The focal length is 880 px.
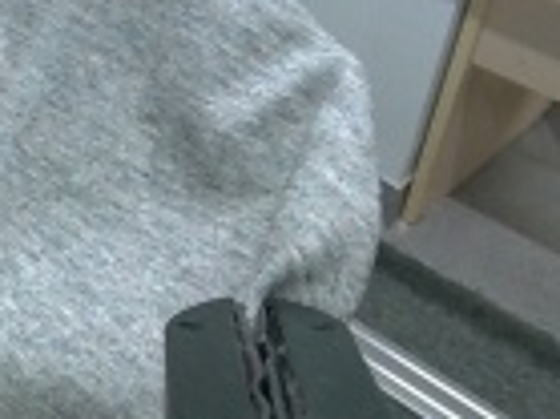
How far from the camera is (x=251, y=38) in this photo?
0.442ft

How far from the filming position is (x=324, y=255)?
0.12 m

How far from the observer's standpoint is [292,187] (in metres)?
0.13

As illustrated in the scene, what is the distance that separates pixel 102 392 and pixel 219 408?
0.146 feet

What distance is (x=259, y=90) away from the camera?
133 millimetres

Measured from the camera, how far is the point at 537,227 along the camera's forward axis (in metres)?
1.64

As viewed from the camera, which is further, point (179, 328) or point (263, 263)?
point (263, 263)

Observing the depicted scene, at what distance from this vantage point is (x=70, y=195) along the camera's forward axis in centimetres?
13.6

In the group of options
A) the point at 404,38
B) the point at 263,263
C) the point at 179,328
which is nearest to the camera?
the point at 179,328

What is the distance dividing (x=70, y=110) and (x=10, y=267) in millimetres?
27

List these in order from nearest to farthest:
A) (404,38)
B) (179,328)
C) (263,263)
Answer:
(179,328) → (263,263) → (404,38)

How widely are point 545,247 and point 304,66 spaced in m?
1.53

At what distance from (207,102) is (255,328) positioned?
37mm

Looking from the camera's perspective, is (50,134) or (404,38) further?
(404,38)

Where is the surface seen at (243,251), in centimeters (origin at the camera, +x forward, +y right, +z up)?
(13.0, -0.6, -0.6)

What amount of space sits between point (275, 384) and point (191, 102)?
0.178 ft

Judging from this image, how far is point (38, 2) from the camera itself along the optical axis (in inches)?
5.73

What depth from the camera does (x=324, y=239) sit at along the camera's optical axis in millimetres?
124

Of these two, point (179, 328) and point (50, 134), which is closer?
point (179, 328)

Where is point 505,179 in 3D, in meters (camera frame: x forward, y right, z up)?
(1.744, 0.420, 0.051)

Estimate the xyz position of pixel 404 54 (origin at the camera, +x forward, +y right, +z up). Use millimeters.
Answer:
(1444, 188, 238)

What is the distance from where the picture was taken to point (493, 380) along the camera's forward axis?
1.32 m
